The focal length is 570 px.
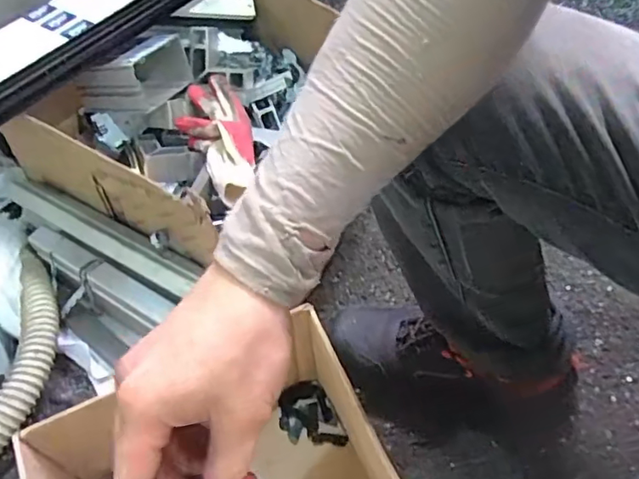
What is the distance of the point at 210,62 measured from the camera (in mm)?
911

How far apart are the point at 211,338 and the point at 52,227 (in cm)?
58.6

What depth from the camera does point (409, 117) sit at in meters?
0.292

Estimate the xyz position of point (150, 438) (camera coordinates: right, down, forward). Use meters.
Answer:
(-0.083, 0.097, 0.279)

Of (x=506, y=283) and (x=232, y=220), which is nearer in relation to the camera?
(x=232, y=220)

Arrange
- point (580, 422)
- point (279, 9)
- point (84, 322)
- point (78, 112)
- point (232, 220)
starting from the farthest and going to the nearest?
point (279, 9)
point (78, 112)
point (84, 322)
point (580, 422)
point (232, 220)

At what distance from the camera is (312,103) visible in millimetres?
296

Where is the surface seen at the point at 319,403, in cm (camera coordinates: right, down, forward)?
(-0.2, 19.7, 70.4)

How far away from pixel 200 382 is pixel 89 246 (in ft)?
1.729

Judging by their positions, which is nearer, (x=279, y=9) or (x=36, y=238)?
(x=36, y=238)

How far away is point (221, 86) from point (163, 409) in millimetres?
644

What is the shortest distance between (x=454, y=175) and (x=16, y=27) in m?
0.638

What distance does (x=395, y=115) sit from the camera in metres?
0.288

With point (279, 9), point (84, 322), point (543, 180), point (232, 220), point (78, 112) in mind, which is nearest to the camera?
point (232, 220)

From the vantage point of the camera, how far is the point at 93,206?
2.623ft

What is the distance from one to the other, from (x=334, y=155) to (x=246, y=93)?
638 millimetres

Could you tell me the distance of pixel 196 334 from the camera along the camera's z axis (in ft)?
0.941

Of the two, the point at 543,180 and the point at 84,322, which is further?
the point at 84,322

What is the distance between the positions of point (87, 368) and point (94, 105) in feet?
1.307

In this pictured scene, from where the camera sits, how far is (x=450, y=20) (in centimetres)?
27.5

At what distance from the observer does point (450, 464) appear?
68.3 cm

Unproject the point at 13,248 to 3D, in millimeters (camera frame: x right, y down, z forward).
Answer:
(-422, 12, 757)

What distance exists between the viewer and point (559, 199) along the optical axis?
0.398m
